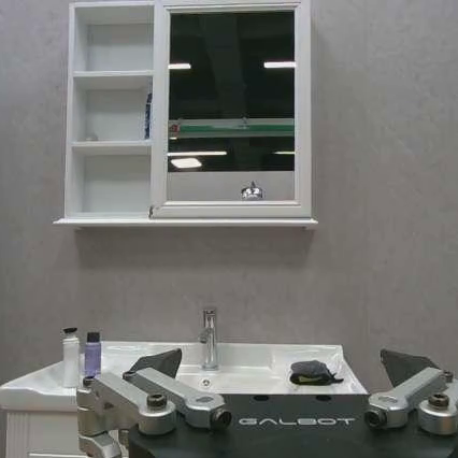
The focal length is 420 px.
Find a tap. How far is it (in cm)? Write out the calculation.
Position in the image: (208, 335)
Opposite edges: (206, 308), (209, 369)
Size in the image = √((209 - 206)² + (369 - 308)²) = 61 px
Physical size ≈ 18.6 cm
Depth = focal length × physical size / size in the image = 420 × 18.6 / 61 = 128.1 cm
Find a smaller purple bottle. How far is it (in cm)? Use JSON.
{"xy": [92, 346], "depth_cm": 115.2}
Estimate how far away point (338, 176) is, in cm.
133.1
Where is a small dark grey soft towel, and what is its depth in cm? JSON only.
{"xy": [313, 371], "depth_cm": 110.4}
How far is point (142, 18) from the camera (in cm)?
134.3
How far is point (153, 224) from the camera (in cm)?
124.2
